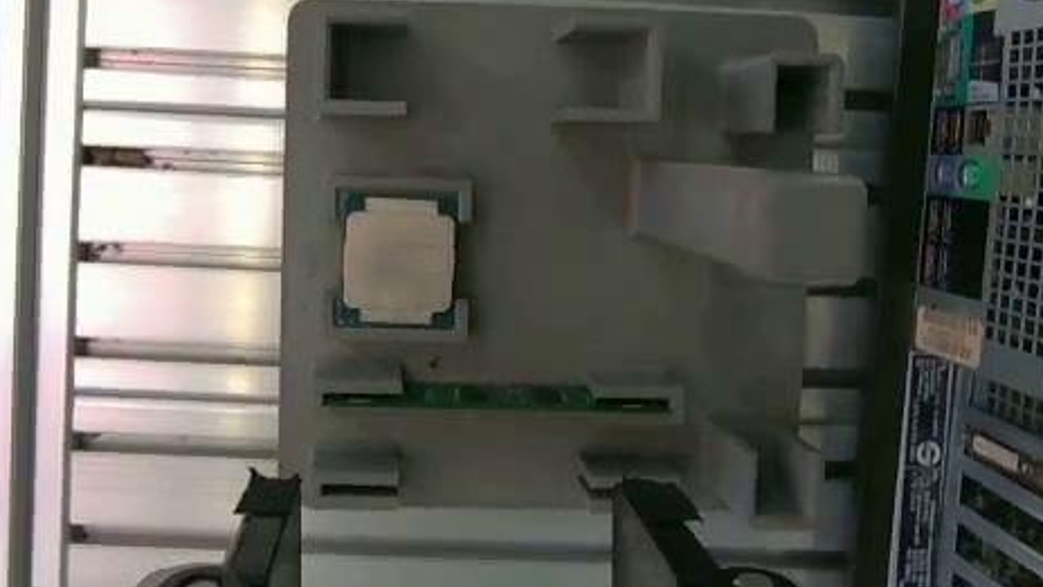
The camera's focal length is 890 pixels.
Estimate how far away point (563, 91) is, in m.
0.362
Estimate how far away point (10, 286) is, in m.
0.364
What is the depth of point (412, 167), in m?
0.362
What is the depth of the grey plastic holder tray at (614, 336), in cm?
36.5
